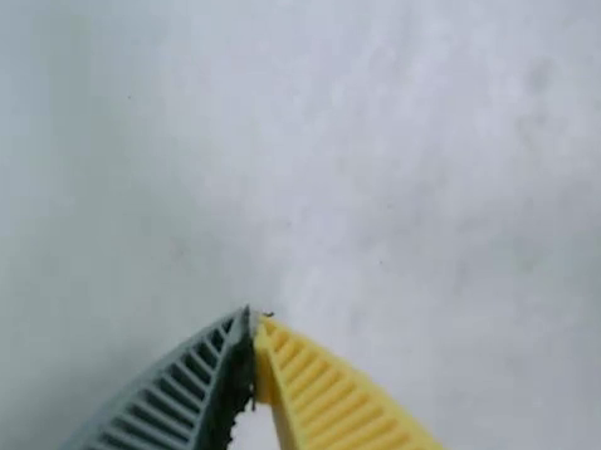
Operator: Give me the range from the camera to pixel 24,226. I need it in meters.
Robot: Roughly 0.162 meters from the viewpoint.
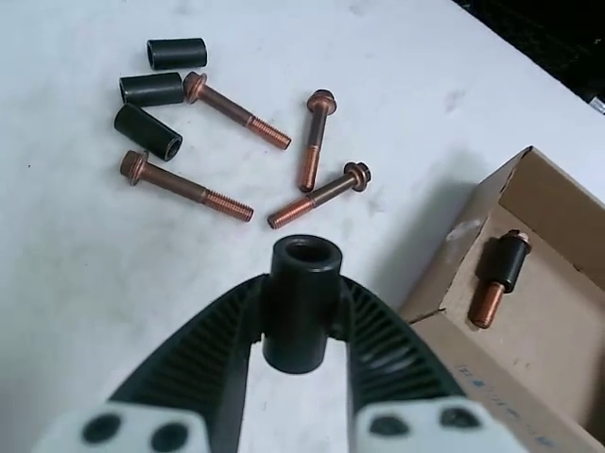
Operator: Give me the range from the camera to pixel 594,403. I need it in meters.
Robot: Roughly 0.266 meters from the viewpoint.
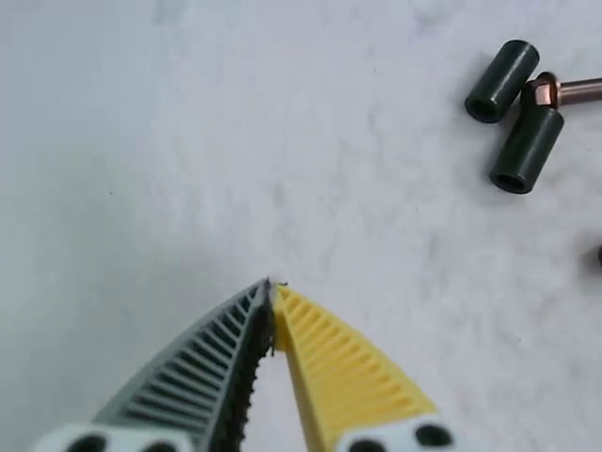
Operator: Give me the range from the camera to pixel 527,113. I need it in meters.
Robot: Roughly 0.170 meters from the viewpoint.
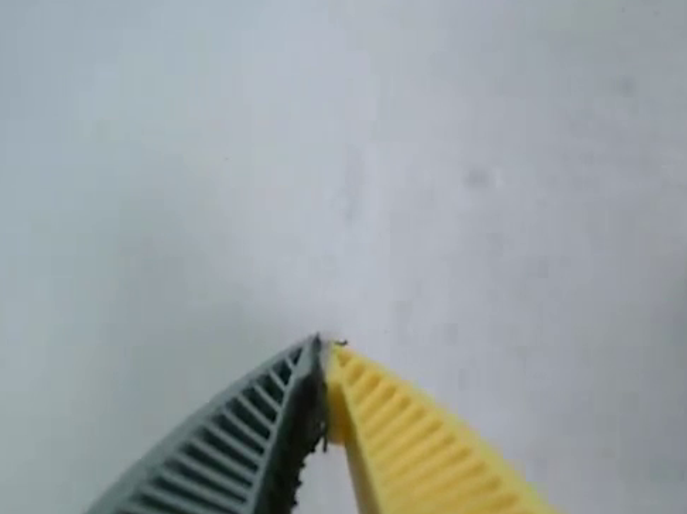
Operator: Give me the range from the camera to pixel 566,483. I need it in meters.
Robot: Roughly 0.157 meters from the viewpoint.
